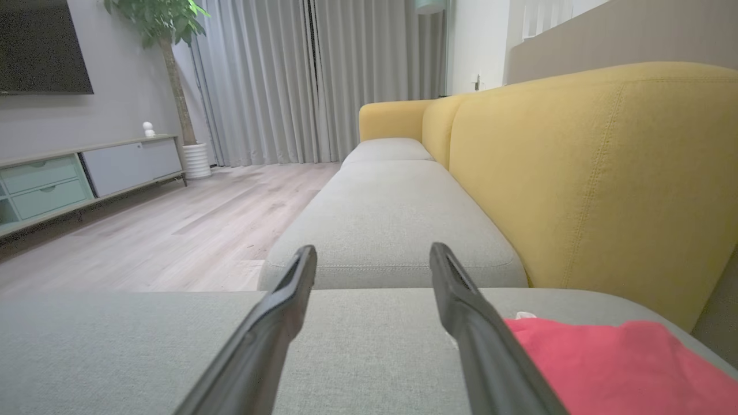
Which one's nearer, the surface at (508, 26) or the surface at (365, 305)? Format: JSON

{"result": "surface at (365, 305)"}

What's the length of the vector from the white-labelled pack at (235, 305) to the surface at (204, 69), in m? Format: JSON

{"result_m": null}

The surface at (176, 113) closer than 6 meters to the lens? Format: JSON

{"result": true}

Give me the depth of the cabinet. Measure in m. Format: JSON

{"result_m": 1.81}

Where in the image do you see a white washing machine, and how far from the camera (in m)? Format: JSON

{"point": null, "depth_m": null}

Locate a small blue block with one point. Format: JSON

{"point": null}

